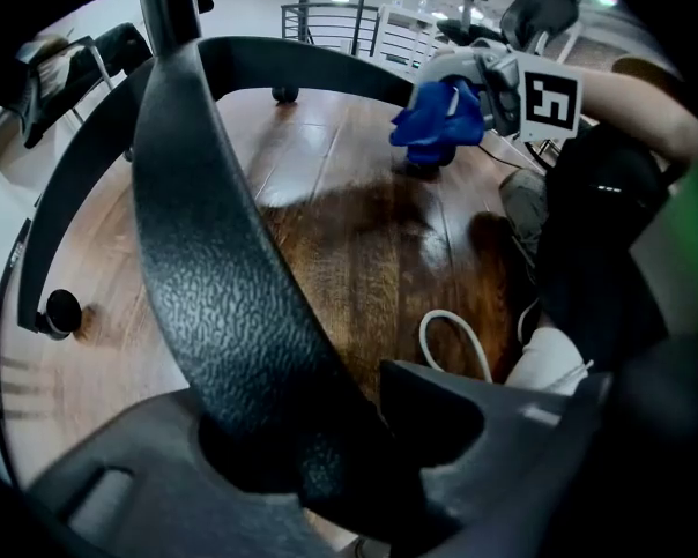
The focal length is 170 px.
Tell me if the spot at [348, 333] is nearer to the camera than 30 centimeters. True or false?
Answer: True
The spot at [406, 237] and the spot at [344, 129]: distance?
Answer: Straight line: 25.0 centimeters.
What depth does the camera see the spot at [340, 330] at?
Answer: Close to 13.8 centimeters.
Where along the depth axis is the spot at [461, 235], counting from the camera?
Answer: The spot at [461, 235] sits about 20.0 centimeters away.
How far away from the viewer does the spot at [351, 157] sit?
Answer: About 22.8 centimeters.
